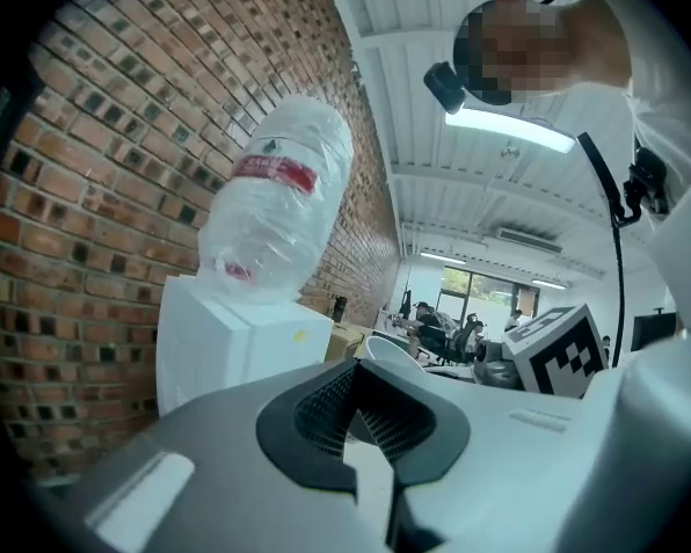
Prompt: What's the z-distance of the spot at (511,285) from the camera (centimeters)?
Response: ~354.6 cm

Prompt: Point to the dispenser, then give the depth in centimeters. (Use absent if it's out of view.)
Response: (231,346), 17.3 cm

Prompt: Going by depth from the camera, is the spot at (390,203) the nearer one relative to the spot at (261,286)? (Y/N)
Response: N

